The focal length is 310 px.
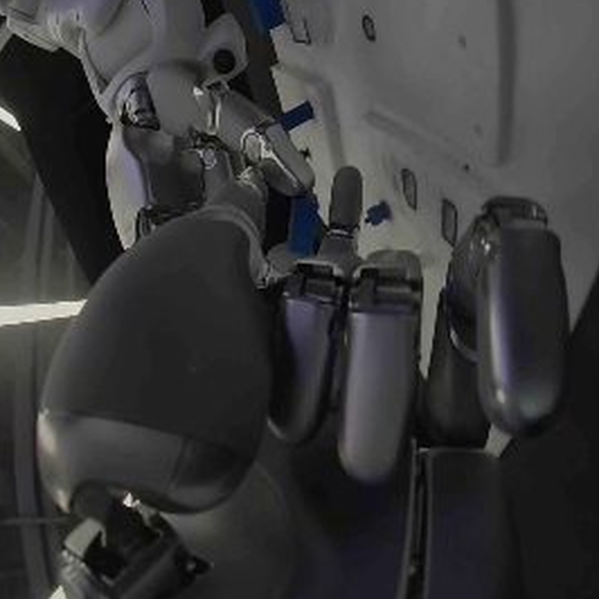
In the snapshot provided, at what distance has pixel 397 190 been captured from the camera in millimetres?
204

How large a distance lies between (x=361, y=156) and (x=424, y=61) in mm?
132

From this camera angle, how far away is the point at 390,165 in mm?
198

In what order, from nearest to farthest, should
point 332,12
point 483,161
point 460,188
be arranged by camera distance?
point 483,161 → point 460,188 → point 332,12

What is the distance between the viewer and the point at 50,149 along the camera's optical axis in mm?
971

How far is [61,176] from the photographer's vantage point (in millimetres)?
1025

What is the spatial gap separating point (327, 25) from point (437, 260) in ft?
0.52

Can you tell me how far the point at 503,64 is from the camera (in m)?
0.09

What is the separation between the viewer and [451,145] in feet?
0.47

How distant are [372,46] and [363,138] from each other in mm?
84

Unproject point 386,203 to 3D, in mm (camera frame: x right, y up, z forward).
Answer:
(74, 62, 249)

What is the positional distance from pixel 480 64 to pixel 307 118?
218mm

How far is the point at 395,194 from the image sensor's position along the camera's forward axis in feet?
0.69

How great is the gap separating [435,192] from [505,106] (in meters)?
0.07

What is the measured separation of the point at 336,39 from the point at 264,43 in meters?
0.26

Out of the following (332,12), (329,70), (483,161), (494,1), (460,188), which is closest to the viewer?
(494,1)

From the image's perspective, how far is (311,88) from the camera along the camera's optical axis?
26.1 cm

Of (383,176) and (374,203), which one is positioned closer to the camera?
(383,176)

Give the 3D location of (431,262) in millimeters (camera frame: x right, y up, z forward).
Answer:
(94, 18, 211)

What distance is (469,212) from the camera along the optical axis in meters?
0.14

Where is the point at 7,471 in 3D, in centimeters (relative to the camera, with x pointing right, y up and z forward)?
(-194.5, -110.6, 145.0)

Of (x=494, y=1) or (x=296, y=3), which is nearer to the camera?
(x=494, y=1)
